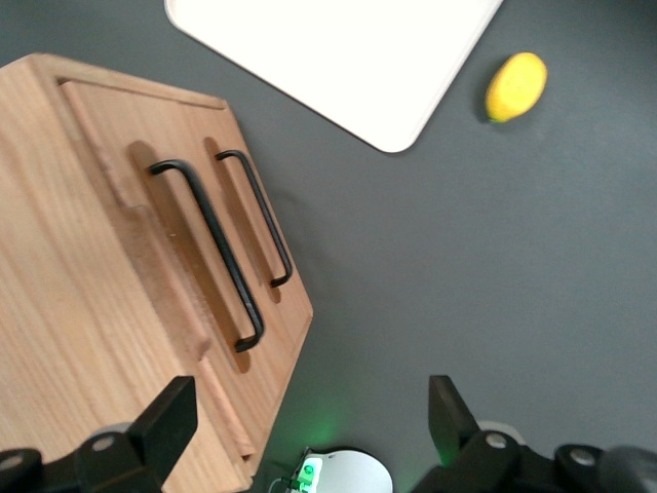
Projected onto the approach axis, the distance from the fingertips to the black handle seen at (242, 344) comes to seventeen centimetres.
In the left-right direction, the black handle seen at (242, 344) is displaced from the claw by seven centimetres left.
